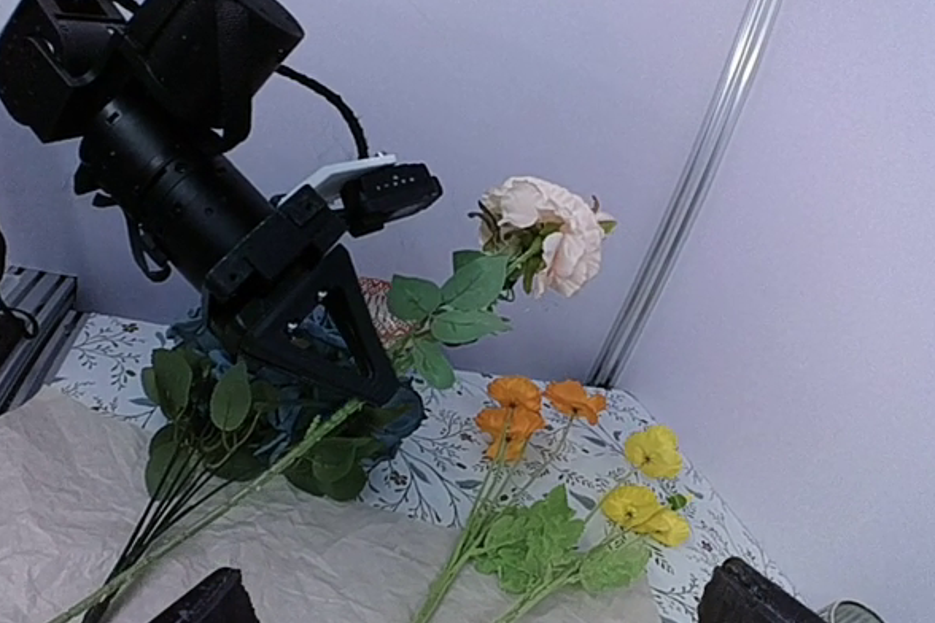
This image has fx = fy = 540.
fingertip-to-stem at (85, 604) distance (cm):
25.2
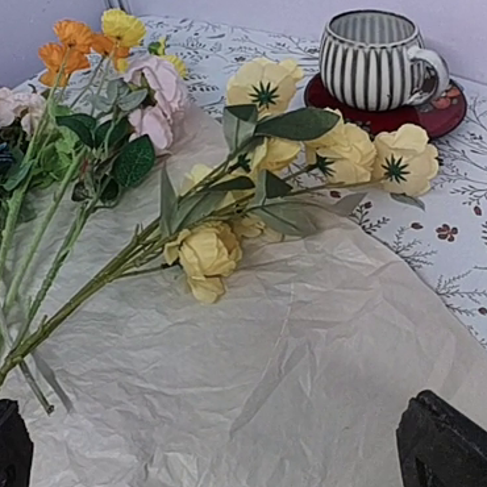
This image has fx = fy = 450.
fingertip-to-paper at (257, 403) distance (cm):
15.0
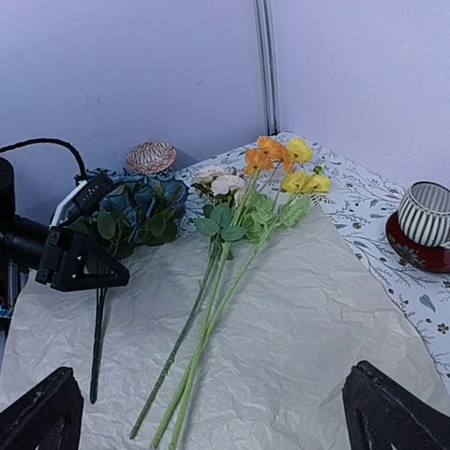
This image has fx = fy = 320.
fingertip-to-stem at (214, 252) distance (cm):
39.2
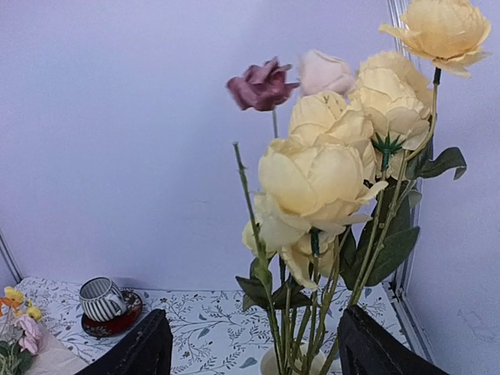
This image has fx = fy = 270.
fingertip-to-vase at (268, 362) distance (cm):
27.7
